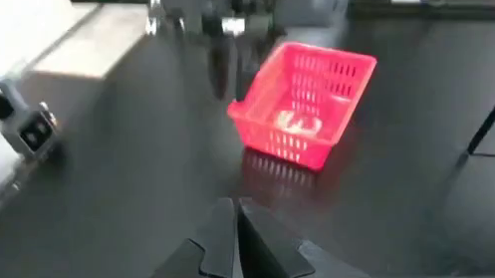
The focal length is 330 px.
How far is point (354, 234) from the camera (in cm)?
31.1
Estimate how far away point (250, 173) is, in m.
0.383
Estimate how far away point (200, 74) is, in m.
0.563
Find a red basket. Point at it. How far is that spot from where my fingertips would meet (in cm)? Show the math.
Where the fingertips would meet: pixel (241, 216), depth ~ 10.9 cm
Red basket: pixel (290, 117), depth ~ 43.8 cm
Ahead = object depth - fingertip depth = 43.8 - 10.9 = 32.9 cm
Right of the fingertips ~ 9.7 cm
Down from the fingertips ~ -7.8 cm
Distance = sqrt(ahead**2 + right**2 + down**2) = sqrt(32.9**2 + 9.7**2 + (-7.8)**2) = 35.2 cm
